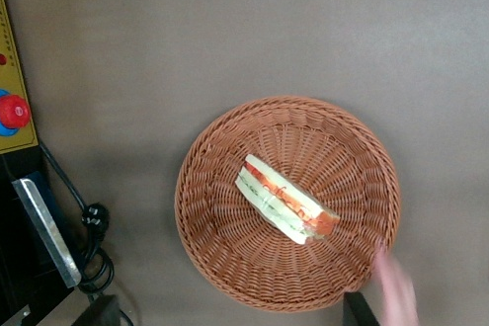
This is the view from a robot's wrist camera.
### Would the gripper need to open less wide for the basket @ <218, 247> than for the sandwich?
No.

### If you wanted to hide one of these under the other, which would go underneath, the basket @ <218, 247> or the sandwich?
The sandwich.

